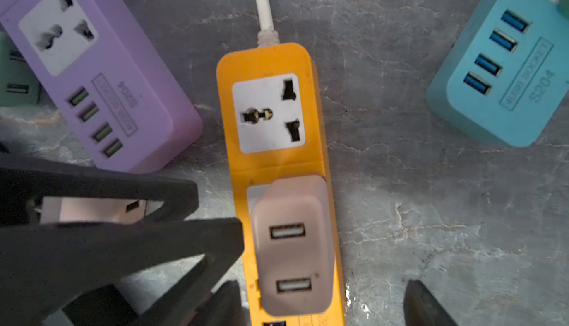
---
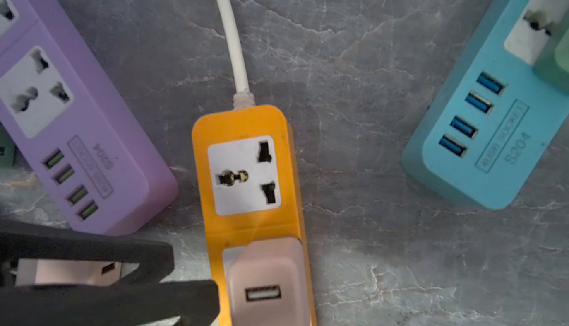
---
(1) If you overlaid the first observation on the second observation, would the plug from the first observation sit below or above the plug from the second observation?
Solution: Above.
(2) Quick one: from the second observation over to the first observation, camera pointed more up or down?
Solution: Down.
